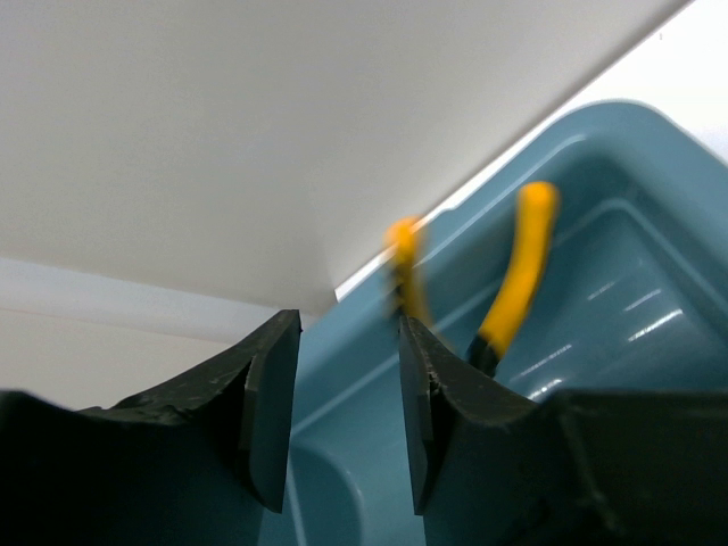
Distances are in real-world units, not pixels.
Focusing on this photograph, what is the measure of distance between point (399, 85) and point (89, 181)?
0.18 m

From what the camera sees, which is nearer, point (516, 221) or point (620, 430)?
point (620, 430)

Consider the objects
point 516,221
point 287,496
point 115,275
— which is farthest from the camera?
point 115,275

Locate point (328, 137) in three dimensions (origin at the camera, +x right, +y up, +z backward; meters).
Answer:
(-0.021, 0.082, -0.261)

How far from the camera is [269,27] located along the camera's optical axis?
0.20 meters

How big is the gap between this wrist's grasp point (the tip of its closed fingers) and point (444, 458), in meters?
0.08

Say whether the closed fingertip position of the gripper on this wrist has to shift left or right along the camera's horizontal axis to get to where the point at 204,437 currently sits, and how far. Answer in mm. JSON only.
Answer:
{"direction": "left", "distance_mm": 19}

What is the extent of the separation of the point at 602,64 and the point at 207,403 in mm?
300

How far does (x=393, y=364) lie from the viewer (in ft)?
0.83

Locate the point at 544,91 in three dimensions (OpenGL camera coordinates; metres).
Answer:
(0.112, 0.115, -0.275)

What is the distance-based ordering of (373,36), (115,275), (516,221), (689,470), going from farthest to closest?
(115,275), (373,36), (516,221), (689,470)

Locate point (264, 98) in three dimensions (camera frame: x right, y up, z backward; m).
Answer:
(-0.051, 0.092, -0.229)

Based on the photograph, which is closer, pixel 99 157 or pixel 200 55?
pixel 200 55

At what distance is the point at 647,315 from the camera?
201 mm

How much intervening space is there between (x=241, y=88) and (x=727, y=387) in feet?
0.82

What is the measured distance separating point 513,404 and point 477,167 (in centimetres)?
26.3

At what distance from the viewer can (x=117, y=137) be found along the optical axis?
0.22 meters

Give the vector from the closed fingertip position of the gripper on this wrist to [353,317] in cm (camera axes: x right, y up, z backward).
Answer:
(0.1, -0.4, -7.9)

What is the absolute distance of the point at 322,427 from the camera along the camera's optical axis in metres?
0.29

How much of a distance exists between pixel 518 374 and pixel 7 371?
278 millimetres

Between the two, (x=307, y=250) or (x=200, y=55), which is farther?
(x=307, y=250)

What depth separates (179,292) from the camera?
0.34 metres

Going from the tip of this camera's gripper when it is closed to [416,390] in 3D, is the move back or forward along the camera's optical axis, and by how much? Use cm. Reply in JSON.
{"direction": "back", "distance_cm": 4.5}

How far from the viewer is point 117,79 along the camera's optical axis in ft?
0.66

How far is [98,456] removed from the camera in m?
0.05

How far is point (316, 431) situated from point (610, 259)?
0.666 feet

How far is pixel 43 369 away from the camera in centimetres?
25.7
